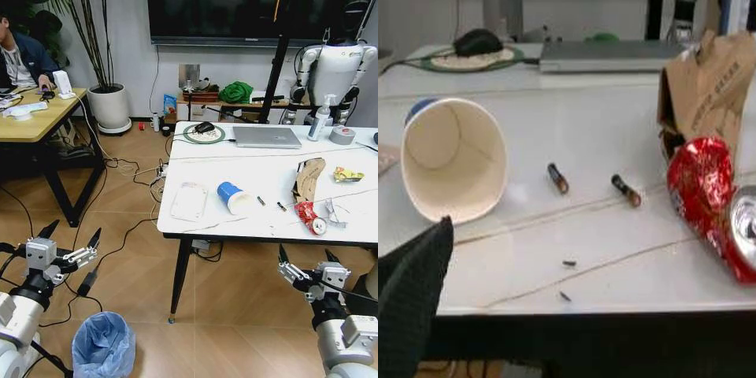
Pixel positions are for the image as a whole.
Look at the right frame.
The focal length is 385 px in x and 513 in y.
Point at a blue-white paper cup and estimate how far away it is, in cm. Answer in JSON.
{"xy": [453, 159], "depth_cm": 35.8}
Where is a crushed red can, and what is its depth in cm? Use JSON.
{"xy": [730, 207], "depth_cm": 28.0}
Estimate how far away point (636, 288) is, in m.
0.279
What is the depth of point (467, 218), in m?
0.346
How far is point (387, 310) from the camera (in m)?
0.080
